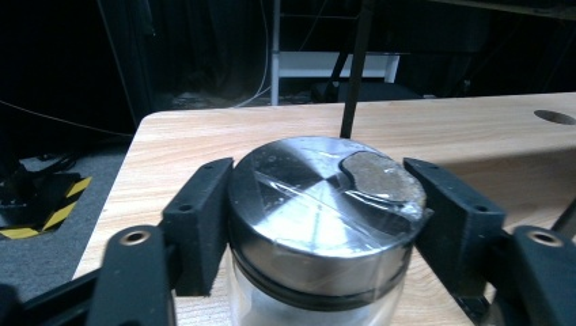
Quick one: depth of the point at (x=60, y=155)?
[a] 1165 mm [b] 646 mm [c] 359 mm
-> a
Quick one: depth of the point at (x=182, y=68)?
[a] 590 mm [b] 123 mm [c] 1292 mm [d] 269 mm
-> c
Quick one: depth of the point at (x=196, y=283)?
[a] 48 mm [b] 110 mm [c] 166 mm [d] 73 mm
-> d
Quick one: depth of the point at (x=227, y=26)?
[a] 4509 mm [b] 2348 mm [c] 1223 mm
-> c
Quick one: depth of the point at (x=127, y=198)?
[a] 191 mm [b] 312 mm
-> a
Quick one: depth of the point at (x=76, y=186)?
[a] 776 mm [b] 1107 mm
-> b
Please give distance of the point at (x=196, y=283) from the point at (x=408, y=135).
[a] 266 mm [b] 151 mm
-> a
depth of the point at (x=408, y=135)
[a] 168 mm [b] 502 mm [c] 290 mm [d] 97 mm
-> c
